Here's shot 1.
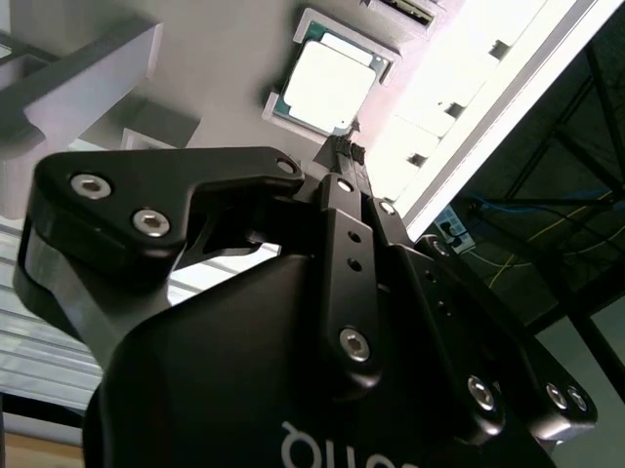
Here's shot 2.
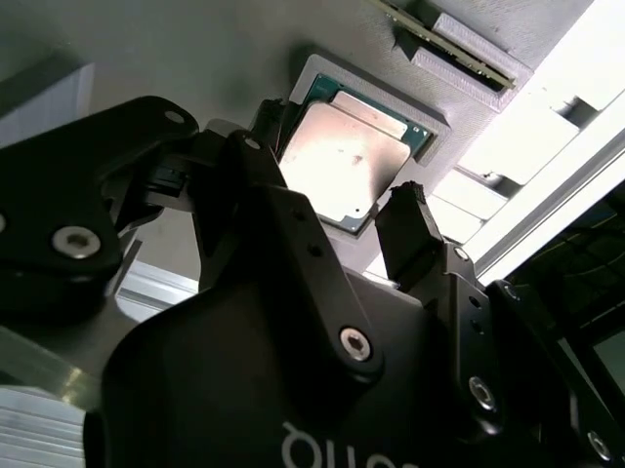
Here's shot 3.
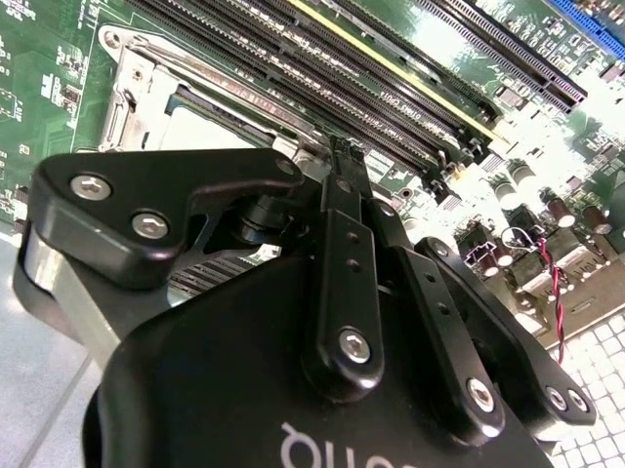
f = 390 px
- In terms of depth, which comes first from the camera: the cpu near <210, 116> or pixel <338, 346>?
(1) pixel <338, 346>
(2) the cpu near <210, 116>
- (1) pixel <338, 346>
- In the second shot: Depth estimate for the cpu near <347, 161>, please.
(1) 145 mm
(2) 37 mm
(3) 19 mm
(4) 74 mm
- (1) 145 mm
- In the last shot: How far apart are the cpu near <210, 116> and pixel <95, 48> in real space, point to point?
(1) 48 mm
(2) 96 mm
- (1) 48 mm
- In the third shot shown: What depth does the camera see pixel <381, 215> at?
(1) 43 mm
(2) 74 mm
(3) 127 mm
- (3) 127 mm
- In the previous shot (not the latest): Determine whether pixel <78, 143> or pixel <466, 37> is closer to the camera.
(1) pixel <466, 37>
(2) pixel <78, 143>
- (2) pixel <78, 143>
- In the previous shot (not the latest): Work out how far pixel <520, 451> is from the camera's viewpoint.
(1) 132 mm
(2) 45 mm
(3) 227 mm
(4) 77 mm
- (4) 77 mm
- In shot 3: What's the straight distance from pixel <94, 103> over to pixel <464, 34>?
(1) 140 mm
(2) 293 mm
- (1) 140 mm
